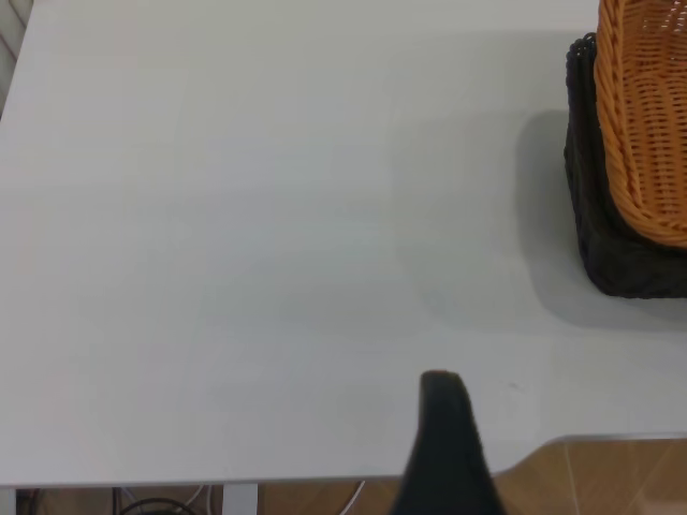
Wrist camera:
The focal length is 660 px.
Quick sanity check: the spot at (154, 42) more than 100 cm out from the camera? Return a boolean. False
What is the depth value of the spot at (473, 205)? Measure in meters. Close to 0.558 m.
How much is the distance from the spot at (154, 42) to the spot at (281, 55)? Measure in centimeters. The distance is about 12.3 cm.
